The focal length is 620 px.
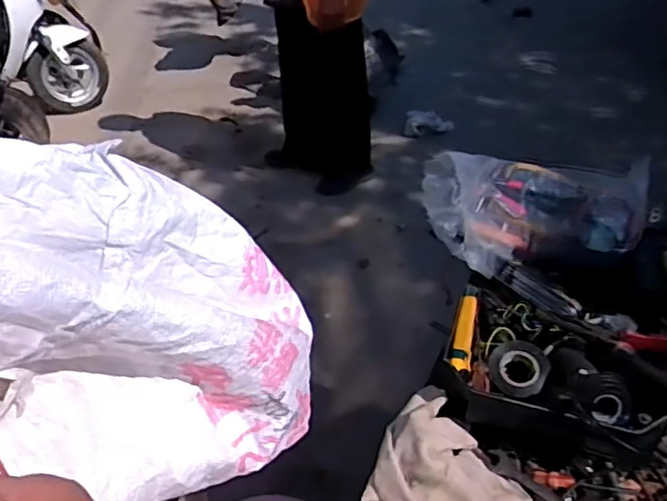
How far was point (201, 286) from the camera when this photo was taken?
538 mm

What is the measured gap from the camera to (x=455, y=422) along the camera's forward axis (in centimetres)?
61.0

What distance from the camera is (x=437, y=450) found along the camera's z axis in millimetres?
548

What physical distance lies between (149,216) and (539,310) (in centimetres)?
40.7

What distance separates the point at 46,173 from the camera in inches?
17.45

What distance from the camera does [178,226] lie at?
512 millimetres

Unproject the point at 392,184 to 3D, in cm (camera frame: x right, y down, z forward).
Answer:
(22.1, -24.7, 231.6)

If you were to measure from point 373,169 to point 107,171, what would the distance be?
1.95 m

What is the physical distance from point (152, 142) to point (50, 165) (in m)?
2.40

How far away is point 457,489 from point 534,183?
373 millimetres

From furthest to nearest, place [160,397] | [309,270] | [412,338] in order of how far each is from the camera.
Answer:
[309,270], [412,338], [160,397]

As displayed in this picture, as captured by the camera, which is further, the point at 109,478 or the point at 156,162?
the point at 156,162

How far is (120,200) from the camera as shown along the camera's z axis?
1.567ft

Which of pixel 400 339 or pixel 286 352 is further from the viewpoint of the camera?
pixel 400 339

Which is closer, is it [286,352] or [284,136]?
[286,352]

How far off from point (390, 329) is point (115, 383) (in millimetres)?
1375

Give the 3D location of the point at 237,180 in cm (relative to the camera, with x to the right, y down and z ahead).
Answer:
(-37.7, -27.5, 243.4)

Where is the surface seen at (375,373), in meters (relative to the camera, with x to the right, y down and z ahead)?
(0.118, 0.348, 1.754)

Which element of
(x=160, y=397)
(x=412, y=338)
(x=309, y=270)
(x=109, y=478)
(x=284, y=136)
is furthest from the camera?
(x=284, y=136)

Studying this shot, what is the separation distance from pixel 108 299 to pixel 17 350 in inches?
2.77

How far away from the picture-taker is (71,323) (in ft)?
1.36

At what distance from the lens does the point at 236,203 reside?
229.0cm

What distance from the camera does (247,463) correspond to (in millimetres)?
541
